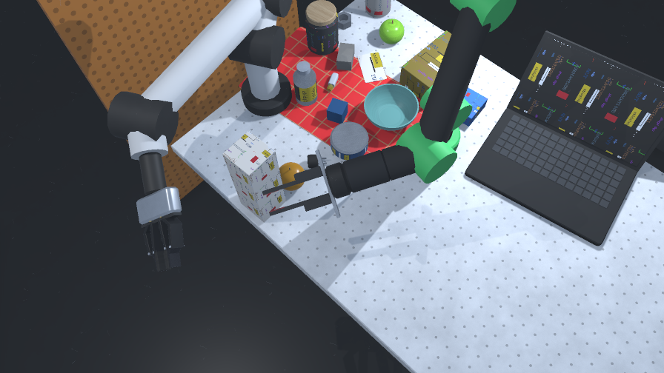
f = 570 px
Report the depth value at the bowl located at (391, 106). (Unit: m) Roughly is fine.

1.3 meters.

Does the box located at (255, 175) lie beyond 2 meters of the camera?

No.

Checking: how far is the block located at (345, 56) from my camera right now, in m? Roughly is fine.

1.4 meters.

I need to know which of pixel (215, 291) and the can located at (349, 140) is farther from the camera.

Pixel (215, 291).

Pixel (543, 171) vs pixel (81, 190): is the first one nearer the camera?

Yes.

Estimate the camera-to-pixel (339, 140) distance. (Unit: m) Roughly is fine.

1.2 meters.

